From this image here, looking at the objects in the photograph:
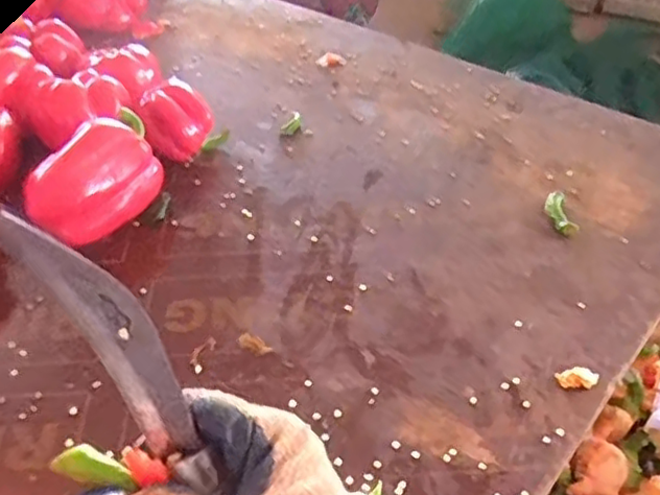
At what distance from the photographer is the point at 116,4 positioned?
79.8 cm

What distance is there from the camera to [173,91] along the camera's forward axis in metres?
0.616

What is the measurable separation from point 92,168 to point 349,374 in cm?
24.9

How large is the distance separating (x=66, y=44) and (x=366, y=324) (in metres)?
0.443

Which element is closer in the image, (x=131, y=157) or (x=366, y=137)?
(x=131, y=157)

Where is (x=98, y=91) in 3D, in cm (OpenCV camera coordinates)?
(-20.0, -13.5, 59.3)

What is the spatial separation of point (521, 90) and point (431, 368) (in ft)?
1.245

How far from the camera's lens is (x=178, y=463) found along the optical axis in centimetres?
25.9

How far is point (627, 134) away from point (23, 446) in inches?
22.72

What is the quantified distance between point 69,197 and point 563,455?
38.4 centimetres

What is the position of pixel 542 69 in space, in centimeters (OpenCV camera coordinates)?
(37.2, -31.1, 120.0)

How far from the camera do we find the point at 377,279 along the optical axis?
514mm

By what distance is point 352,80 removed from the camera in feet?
2.412

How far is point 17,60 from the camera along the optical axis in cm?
62.5

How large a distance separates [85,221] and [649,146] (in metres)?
0.508

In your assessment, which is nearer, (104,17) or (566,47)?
(104,17)

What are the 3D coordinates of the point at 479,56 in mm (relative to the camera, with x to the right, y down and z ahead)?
(280, -356, 1280)

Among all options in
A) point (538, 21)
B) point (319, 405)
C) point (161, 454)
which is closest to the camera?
point (161, 454)

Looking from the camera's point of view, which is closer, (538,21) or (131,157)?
(131,157)

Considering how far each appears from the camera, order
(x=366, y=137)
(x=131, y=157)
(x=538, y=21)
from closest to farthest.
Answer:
1. (x=131, y=157)
2. (x=366, y=137)
3. (x=538, y=21)

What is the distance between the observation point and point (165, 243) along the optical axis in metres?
0.548

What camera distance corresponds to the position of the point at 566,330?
479 mm

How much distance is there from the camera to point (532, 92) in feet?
2.324
